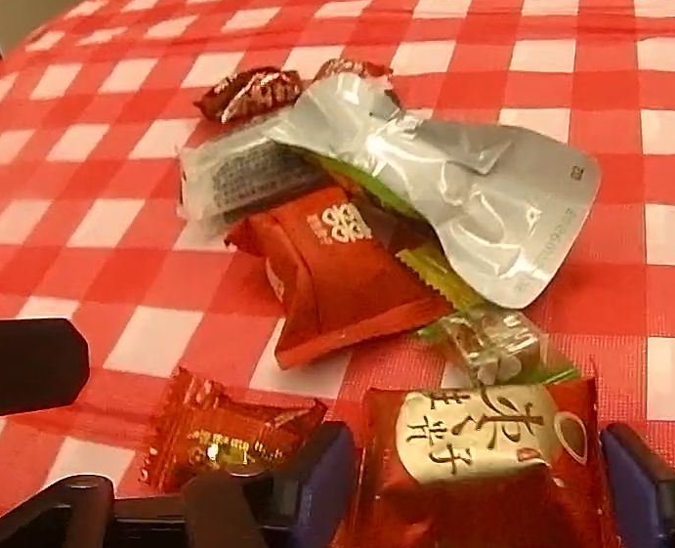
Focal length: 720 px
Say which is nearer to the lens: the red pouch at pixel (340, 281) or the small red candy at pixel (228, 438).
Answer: the small red candy
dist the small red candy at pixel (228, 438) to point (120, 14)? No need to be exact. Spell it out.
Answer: fifteen inches
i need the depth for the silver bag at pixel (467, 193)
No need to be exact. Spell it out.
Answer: eight inches
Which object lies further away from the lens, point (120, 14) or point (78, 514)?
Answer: point (120, 14)
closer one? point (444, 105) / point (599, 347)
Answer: point (599, 347)
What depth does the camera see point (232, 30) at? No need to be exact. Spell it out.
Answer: fifteen inches
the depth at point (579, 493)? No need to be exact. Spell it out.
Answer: six inches
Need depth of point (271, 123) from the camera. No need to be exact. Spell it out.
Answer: eleven inches
